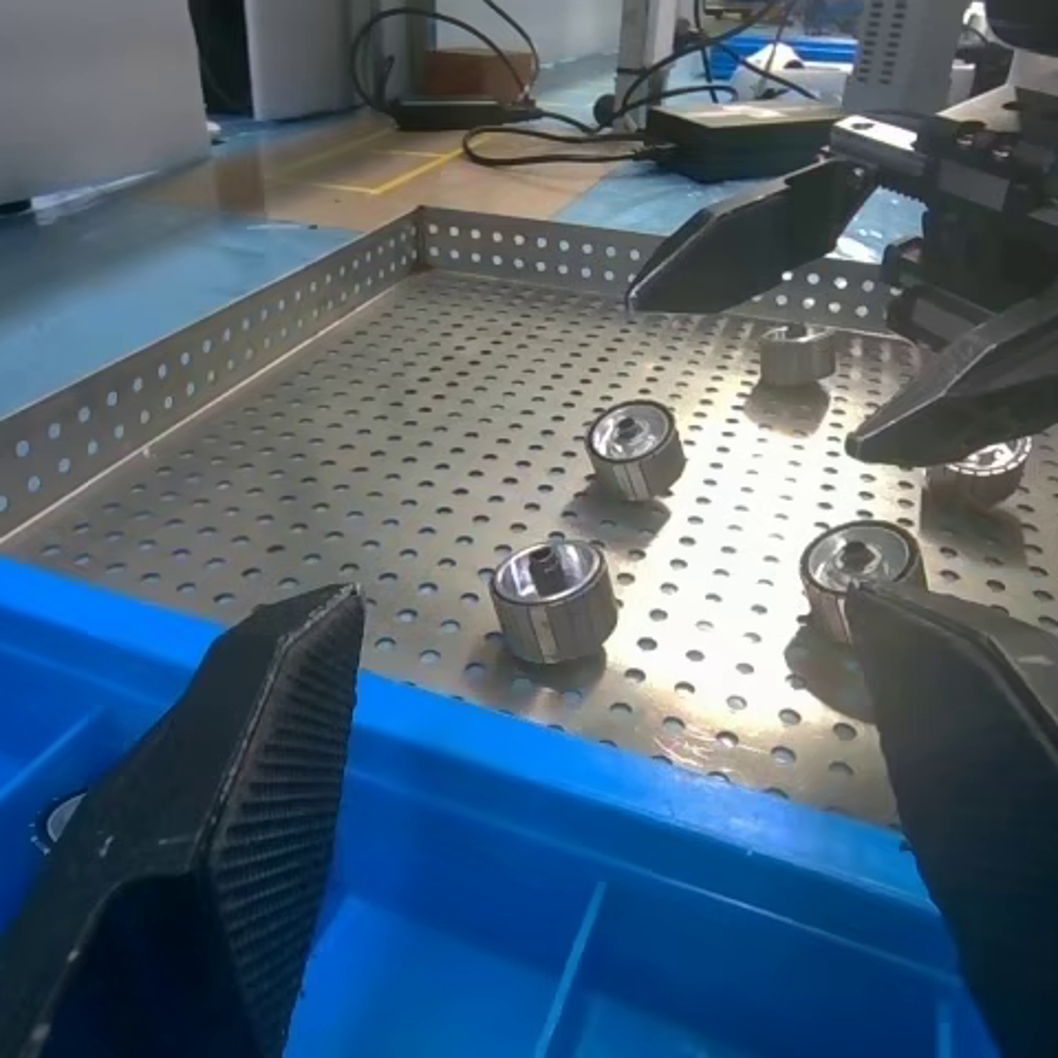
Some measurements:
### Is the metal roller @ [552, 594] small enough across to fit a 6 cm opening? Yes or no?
Yes

